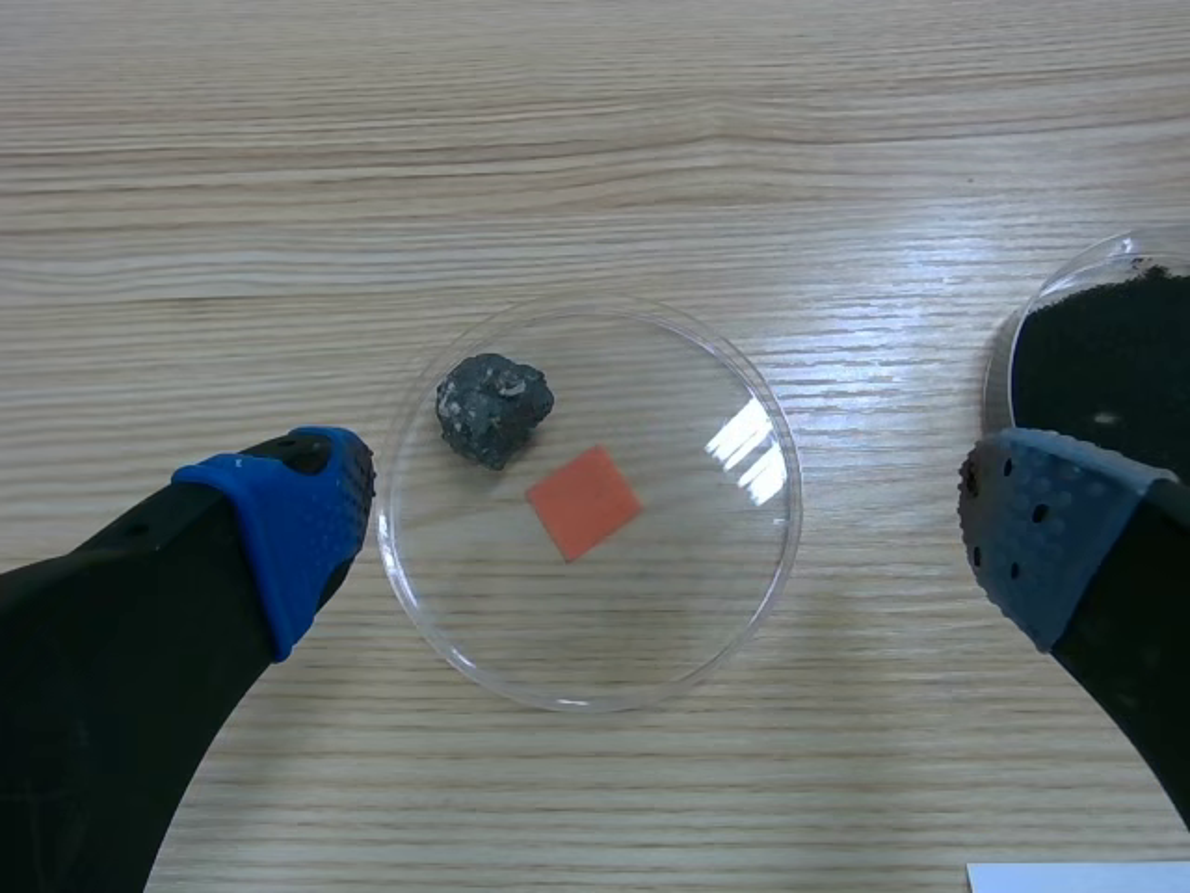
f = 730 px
Point to a dark mineral, then give the depth in centimetres. 493,408, 15 cm
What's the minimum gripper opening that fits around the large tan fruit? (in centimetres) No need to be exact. No large tan fruit in view
